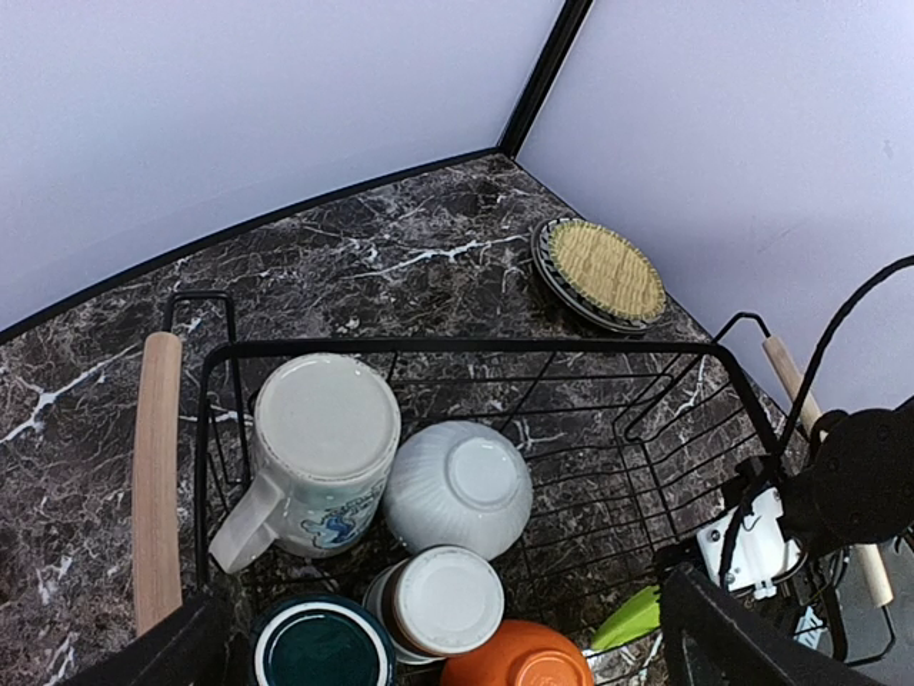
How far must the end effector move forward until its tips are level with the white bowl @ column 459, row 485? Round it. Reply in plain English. The forward offset of the white bowl @ column 459, row 485 from the gripper's fingertips along the tool axis is 8 in.
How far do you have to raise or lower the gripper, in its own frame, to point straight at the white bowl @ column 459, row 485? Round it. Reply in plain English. The gripper's vertical error to the white bowl @ column 459, row 485, expressed in its own frame, is 5 in down.
